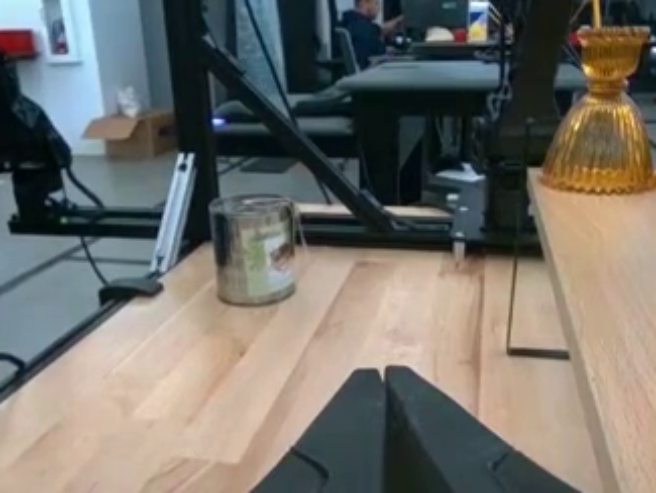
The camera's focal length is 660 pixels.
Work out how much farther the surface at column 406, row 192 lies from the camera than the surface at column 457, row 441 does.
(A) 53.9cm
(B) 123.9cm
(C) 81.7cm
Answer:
B
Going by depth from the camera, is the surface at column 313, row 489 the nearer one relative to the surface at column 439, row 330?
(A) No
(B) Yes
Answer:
B
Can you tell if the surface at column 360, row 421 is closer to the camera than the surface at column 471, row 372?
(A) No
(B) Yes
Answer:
B
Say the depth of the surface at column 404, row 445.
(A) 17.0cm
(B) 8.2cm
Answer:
B
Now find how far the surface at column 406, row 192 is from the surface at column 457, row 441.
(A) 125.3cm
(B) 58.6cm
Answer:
A
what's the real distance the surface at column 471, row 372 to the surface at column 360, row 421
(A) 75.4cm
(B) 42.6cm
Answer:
B
